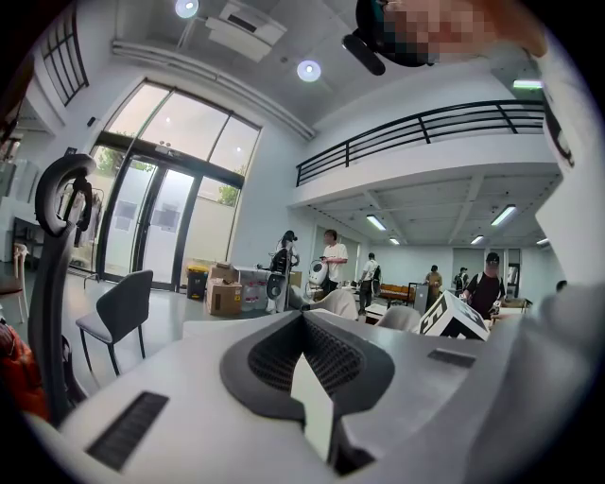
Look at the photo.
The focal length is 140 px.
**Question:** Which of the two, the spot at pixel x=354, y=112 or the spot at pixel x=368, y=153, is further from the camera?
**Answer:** the spot at pixel x=354, y=112

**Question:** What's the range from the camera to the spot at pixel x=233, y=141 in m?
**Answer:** 3.03 m

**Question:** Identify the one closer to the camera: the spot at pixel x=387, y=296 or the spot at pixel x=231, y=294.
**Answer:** the spot at pixel x=231, y=294

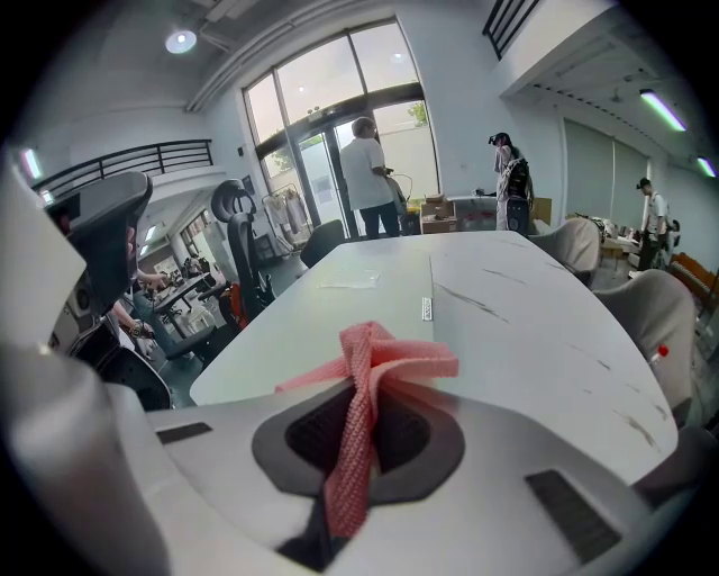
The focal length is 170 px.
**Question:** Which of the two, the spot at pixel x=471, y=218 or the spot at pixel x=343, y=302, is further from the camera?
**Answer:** the spot at pixel x=471, y=218

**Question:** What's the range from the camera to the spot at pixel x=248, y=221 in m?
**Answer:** 0.62 m

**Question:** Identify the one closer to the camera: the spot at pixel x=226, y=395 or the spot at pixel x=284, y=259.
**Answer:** the spot at pixel x=226, y=395

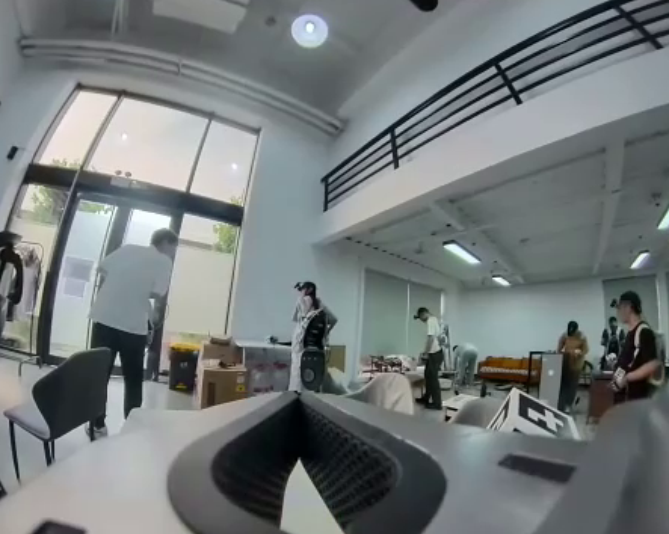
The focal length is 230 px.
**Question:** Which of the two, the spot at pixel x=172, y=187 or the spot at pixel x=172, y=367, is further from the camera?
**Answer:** the spot at pixel x=172, y=187

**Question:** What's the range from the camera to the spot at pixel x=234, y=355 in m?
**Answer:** 2.47 m

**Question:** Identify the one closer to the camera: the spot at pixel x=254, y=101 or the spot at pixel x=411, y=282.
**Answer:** the spot at pixel x=254, y=101

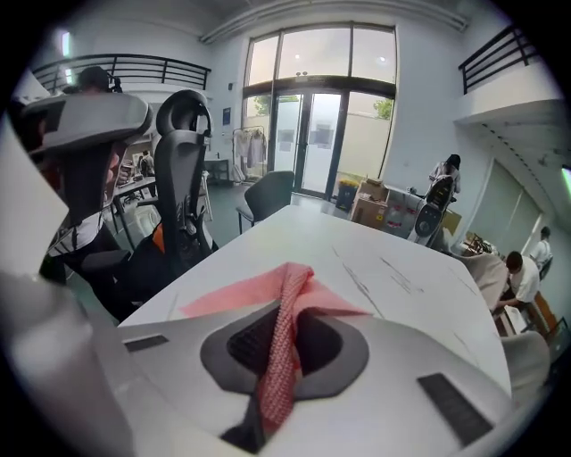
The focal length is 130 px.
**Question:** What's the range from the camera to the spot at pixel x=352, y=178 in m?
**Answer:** 2.69 m

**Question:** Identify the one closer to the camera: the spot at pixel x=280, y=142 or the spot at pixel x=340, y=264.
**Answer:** the spot at pixel x=340, y=264

